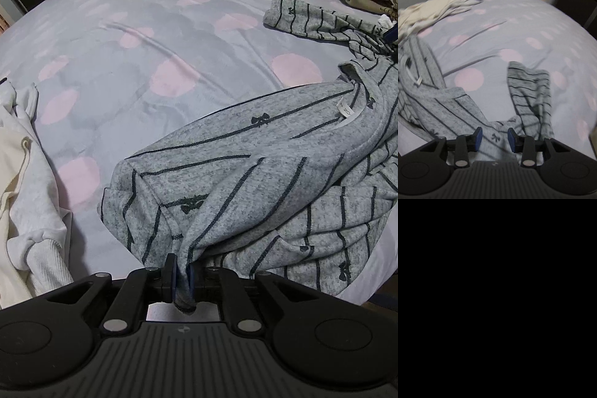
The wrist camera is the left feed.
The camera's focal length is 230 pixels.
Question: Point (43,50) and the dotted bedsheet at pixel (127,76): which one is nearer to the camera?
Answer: dotted bedsheet at pixel (127,76)

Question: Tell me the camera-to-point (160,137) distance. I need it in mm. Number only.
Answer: 209

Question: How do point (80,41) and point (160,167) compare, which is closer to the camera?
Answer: point (160,167)

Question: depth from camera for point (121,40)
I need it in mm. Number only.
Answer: 285

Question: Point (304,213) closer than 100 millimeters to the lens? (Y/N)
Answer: N

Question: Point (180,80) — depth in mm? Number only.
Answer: 230

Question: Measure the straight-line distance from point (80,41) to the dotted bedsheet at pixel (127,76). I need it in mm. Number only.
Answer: 218

